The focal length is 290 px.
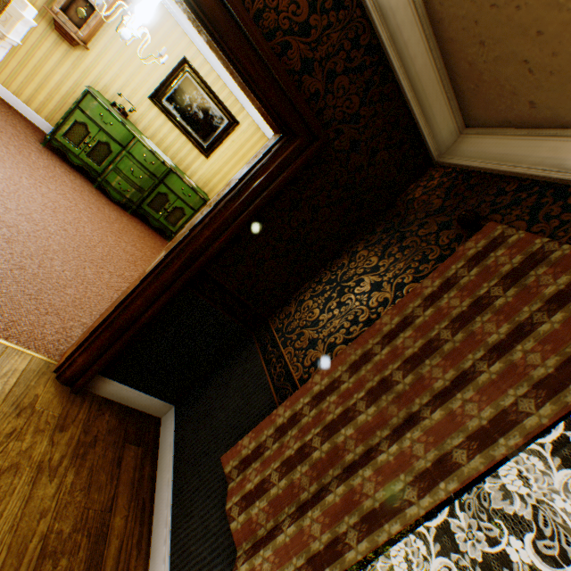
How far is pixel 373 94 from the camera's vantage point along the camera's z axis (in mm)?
1758

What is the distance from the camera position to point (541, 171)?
1.45m

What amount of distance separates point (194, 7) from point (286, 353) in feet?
6.34

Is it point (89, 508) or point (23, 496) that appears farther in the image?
point (89, 508)

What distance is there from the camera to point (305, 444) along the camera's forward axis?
1329 millimetres

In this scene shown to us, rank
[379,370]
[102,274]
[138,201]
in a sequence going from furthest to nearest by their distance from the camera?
[138,201], [102,274], [379,370]

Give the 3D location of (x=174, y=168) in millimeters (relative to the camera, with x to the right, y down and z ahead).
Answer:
(-2041, -2156, 5246)

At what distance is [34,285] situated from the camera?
96.2 inches

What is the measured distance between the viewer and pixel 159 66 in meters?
5.12

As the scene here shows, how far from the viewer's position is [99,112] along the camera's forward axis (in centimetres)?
454

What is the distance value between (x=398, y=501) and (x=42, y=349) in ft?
8.02

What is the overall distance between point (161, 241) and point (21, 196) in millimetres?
2463

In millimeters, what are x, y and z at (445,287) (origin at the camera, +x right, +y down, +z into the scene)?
(754, 10, 1344)

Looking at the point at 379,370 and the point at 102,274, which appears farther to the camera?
the point at 102,274

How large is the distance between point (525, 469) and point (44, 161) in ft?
19.7

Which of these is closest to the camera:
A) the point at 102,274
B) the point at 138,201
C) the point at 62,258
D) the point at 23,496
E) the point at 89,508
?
the point at 23,496

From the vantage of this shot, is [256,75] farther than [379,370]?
Yes

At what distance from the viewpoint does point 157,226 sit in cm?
562

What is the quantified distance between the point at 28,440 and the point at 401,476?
1982 millimetres

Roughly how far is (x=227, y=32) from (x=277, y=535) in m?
2.29

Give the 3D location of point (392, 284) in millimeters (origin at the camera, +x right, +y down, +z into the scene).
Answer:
(637, -8, 1705)

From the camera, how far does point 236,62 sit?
1.49 m

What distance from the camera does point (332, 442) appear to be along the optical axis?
1269 millimetres
